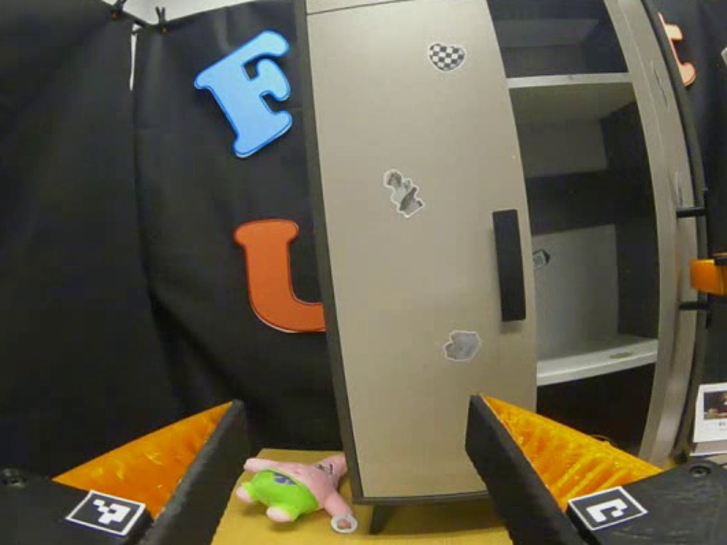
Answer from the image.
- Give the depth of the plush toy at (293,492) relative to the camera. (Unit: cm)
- 68.9 centimetres
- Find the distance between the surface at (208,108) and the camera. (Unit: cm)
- 98.9 centimetres
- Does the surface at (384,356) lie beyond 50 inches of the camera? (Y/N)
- N
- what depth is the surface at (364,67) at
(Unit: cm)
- 48.8 centimetres
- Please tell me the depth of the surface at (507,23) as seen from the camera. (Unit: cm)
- 56.0 centimetres
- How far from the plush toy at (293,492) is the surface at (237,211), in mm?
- 717 millimetres
